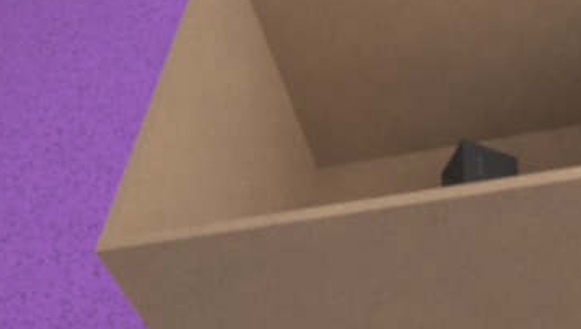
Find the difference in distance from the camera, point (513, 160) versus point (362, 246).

25.4 cm

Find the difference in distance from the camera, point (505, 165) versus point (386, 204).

26.2 cm

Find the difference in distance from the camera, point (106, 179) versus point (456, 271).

201.7 cm

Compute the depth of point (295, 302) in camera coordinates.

39.9 cm

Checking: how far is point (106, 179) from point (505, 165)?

188.6 cm

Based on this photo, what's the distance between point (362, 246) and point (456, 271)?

4.3 cm

